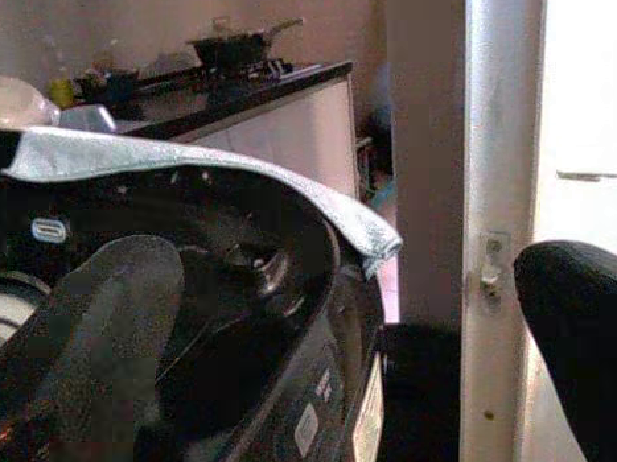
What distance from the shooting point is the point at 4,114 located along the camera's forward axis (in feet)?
2.766

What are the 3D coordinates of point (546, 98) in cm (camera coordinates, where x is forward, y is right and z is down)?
(30.0, 13.4, -7.5)

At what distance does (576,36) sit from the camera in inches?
11.00

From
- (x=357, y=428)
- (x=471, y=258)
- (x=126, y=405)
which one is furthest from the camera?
(x=471, y=258)

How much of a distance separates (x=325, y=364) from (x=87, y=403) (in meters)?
0.178

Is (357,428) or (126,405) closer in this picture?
(126,405)

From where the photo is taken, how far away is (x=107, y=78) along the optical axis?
123.1cm

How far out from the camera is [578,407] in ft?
0.271

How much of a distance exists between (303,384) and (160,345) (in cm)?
13.4

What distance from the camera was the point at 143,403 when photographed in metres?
0.085

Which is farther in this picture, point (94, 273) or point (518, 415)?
point (518, 415)

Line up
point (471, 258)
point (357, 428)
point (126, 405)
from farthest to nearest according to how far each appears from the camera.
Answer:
point (471, 258) > point (357, 428) > point (126, 405)

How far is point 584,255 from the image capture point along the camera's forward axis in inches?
3.53

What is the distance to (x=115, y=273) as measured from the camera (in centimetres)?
8.2

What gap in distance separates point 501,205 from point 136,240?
0.899 feet

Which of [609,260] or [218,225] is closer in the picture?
[609,260]

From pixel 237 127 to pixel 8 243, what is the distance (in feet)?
2.921

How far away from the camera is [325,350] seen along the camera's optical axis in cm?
24.1

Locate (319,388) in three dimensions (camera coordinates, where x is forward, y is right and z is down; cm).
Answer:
(23.0, 0.5, 6.6)

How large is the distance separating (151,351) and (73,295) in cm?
1.8

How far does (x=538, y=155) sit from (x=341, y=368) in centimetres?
16.3

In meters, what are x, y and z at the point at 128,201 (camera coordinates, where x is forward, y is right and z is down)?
(0.325, -0.108, -0.018)

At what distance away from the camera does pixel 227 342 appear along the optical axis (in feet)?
0.812
